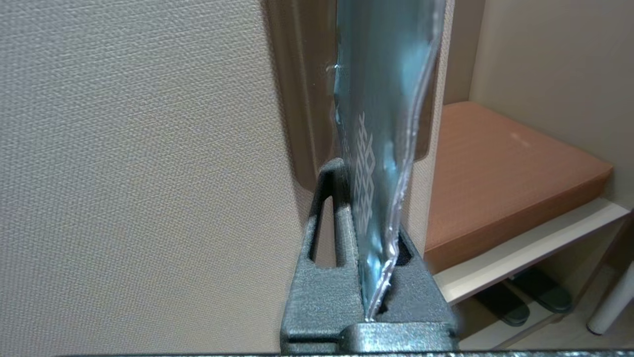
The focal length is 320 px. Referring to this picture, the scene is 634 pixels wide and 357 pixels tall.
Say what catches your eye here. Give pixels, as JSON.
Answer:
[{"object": "sign", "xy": [384, 114]}]

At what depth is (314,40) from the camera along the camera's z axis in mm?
127
